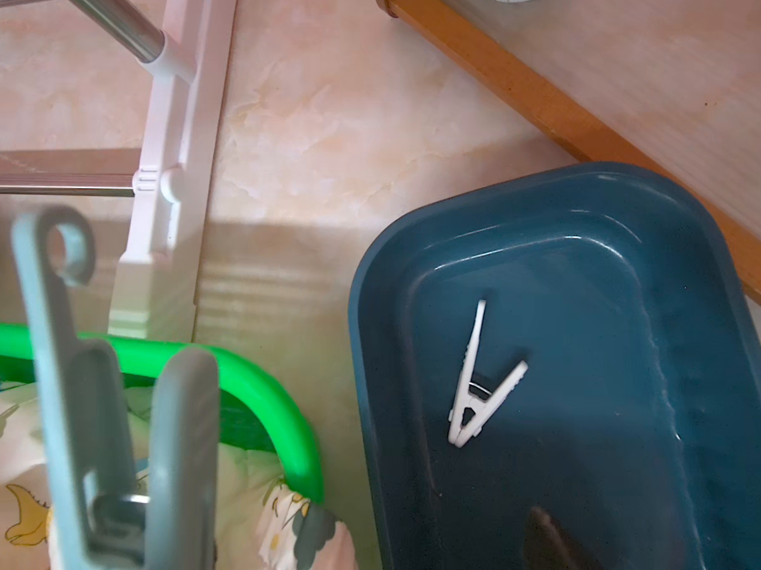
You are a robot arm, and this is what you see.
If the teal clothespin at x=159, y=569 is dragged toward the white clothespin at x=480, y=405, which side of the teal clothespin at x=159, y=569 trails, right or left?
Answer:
left
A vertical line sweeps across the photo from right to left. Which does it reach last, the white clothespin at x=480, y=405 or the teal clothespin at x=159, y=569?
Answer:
the teal clothespin
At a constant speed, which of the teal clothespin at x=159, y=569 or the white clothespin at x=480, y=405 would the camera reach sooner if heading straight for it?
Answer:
the teal clothespin
